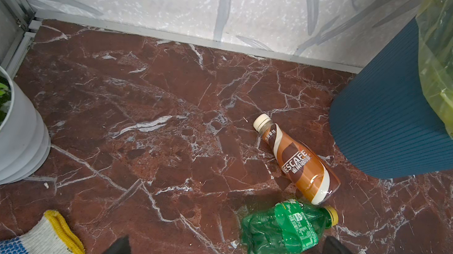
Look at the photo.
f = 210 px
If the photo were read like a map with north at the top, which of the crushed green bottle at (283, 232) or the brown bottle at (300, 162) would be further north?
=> the brown bottle
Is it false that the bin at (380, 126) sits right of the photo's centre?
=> no
